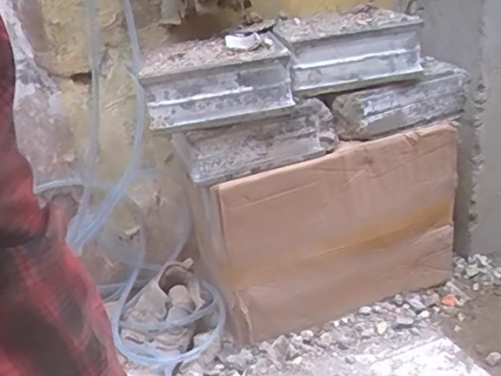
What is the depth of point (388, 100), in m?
0.760
